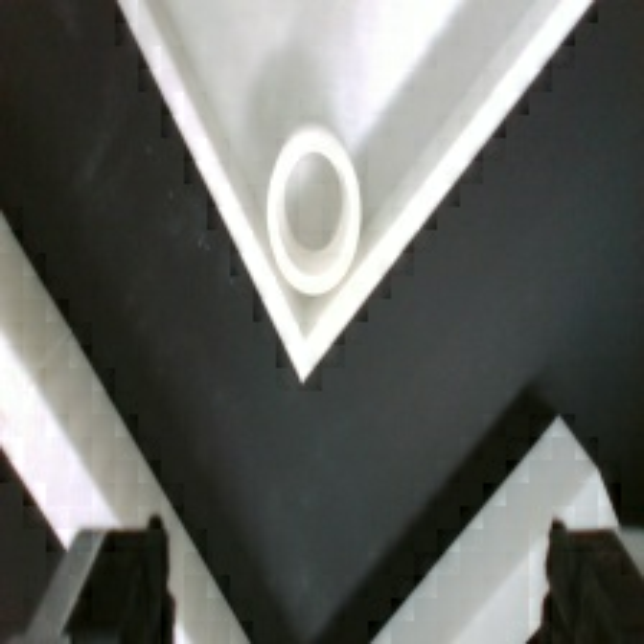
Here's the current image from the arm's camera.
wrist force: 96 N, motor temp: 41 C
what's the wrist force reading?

96 N

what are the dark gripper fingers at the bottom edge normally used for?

They're for grasping and holding objects so the robot can move them.

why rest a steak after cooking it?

Resting lets the juices redistribute so less runs out when you cut it.

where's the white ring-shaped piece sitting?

in the corner of the white tray

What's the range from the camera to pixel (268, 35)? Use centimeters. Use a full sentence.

Pixel (268, 35) appears at a camera distance of 17.0 cm.

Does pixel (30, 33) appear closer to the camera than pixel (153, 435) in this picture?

Yes.

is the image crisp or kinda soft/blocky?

It's soft and low-res, with blocky compression artifacts along the edges.

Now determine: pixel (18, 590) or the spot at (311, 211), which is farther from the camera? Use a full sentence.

Between pixel (18, 590) and the spot at (311, 211), the greater distance from the camera belongs to pixel (18, 590).

